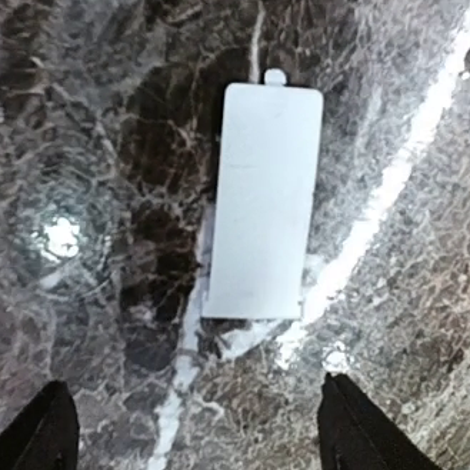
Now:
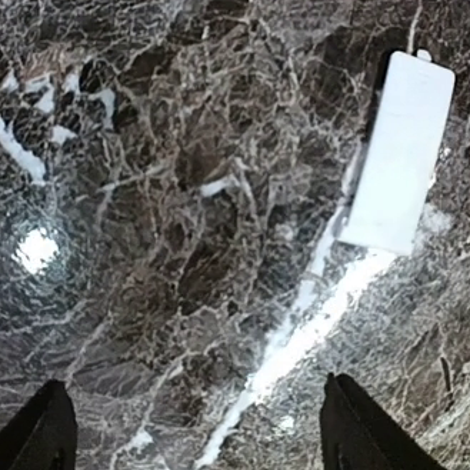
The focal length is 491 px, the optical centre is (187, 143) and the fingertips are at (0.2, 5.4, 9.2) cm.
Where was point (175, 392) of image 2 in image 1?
[84, 463]
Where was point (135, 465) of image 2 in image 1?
out of view
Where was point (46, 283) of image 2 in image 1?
out of view
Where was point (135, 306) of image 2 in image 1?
[18, 394]
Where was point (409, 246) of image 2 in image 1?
[295, 309]
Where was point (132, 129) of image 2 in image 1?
out of view
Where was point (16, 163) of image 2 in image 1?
out of view
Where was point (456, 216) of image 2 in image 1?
[358, 260]
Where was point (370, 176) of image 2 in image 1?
[222, 243]
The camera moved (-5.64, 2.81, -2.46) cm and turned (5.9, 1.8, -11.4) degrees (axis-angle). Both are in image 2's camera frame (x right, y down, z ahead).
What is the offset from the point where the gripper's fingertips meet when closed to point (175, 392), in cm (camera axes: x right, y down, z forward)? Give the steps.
Match in image 1: (84, 463)
Lens distortion: too large to triangulate
Depth: about 15.0 cm
Right of the camera: about -0.4 cm
Down from the camera: about 8.3 cm
From the fingertips = (right, down, depth) - fingertips = (-0.4, 8.3, 15.0) - (0.2, 5.4, 9.2) = (-0.6, 2.9, 5.8) cm
Between the fingers? no
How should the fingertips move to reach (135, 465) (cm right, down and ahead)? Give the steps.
Match in image 1: out of view, so can't triangulate
Depth: about 15.2 cm
Right of the camera: about -1.9 cm
Down from the camera: about 11.7 cm
From the fingertips = (right, down, depth) - fingertips = (-1.9, 11.7, 15.2) - (0.2, 5.4, 9.2) = (-2.1, 6.3, 6.0) cm
Between the fingers? no
